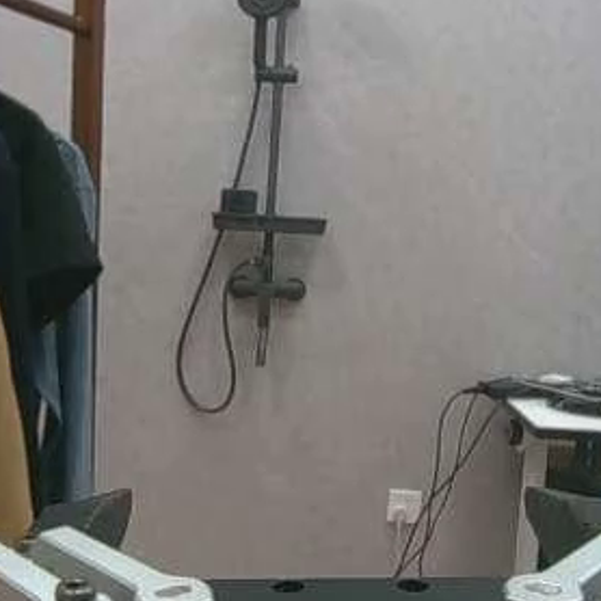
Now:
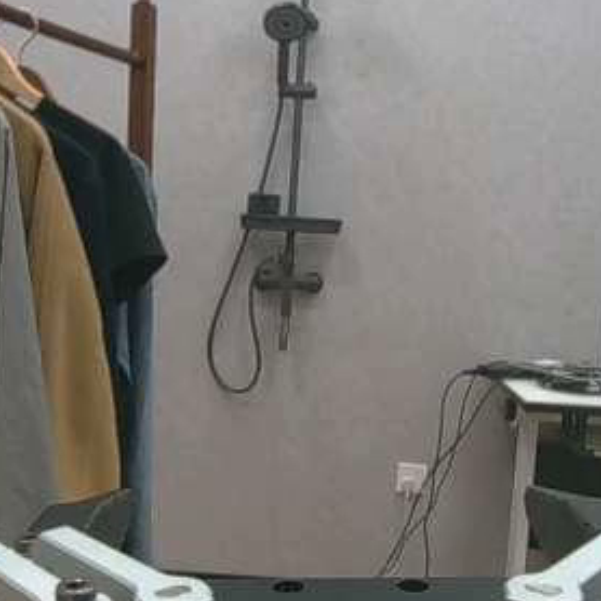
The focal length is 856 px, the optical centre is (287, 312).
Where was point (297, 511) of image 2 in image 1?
[276, 543]
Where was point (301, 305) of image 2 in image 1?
[281, 315]
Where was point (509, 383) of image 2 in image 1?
[514, 403]
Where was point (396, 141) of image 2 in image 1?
[387, 131]
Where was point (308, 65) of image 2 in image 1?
[288, 46]
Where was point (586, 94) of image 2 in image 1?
[598, 79]
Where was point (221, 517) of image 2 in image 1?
[192, 551]
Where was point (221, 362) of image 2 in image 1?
[191, 378]
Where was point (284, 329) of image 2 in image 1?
[261, 342]
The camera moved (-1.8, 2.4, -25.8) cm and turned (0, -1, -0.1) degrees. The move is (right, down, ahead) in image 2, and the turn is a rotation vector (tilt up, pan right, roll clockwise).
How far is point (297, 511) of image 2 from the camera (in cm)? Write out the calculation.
Match in image 1: (276, 543)
Lens distortion: small
Without the rotation = (276, 543) rotated by (0, 1, 0.1) degrees = (291, 543)
Parallax in y = 543 − 511 = 32 px
Pixels from centre = 543 − 312 = 231 px
Depth = (focal length × move down − pixels from centre × move ahead) ÷ parallax = (856 × 2.4 − 231 × (-25.8)) ÷ 32 = (2054.4 − (-5959.8)) ÷ 32 = 8014.2 ÷ 32 = 250.4 cm
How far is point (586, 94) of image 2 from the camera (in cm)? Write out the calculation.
Match in image 1: (598, 79)
Lens distortion: small
Without the rotation = (598, 79) rotated by (0, 1, 0.1) degrees = (615, 78)
Parallax in x = 615 − 586 = 29 px
Pixels from centre = 615 − 287 = 328 px
Depth = (focal length × move right − pixels from centre × move ahead) ÷ parallax = (856 × (-1.8) − 328 × (-25.8)) ÷ 29 = (-1540.8 − (-8462.4)) ÷ 29 = 6921.6 ÷ 29 = 238.7 cm
